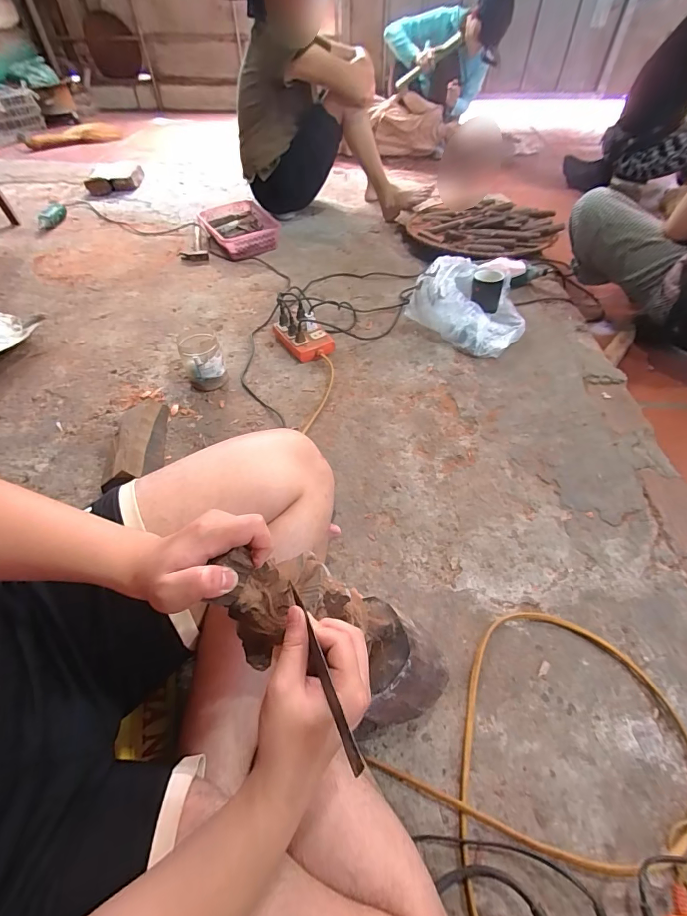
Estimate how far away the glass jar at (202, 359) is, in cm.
95.5
